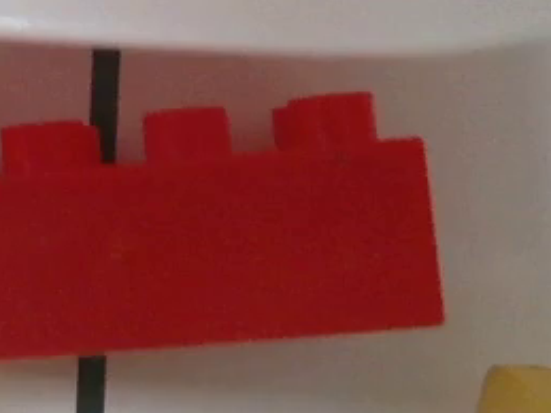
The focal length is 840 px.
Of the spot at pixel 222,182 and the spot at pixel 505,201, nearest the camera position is the spot at pixel 222,182.
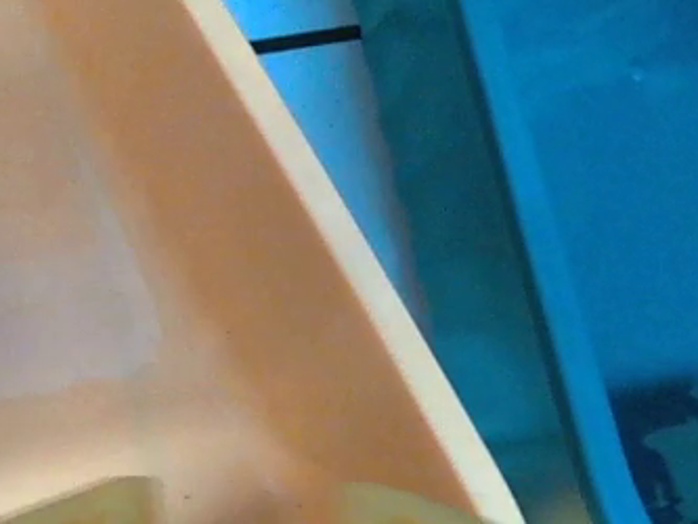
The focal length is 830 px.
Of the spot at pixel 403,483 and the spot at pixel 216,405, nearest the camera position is the spot at pixel 403,483.
